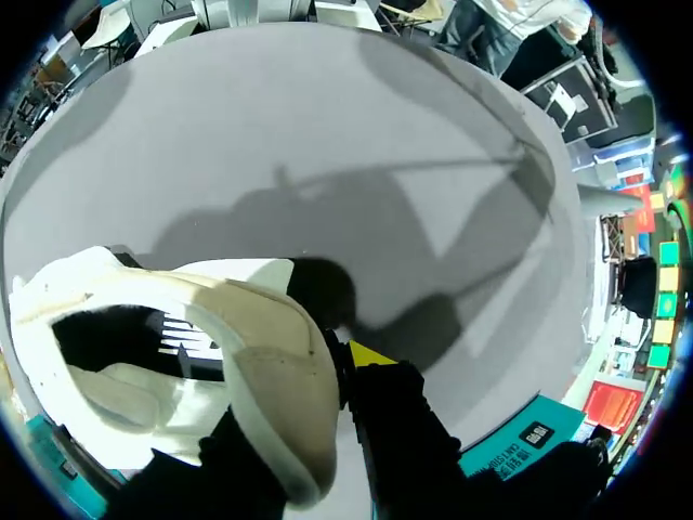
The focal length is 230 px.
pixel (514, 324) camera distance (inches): 9.0
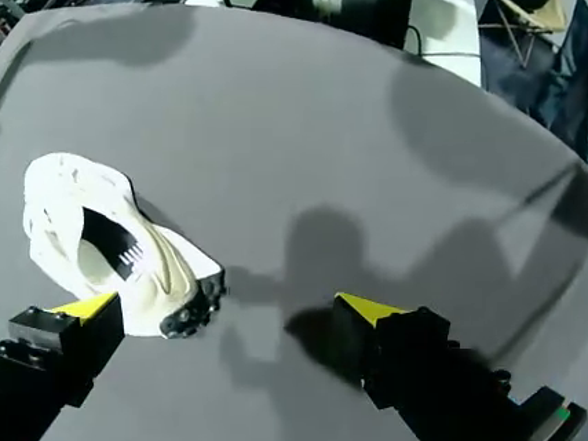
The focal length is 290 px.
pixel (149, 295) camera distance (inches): 6.5
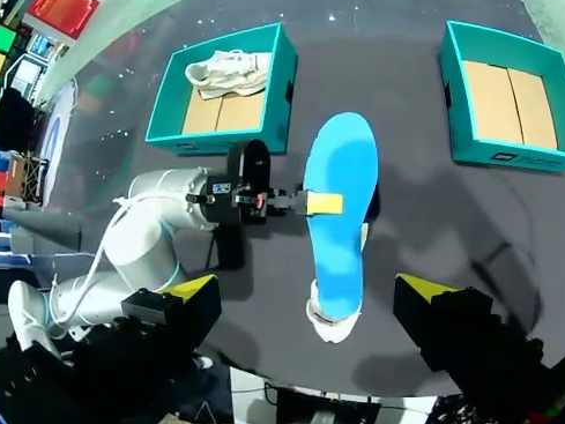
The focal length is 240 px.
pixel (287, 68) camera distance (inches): 20.9
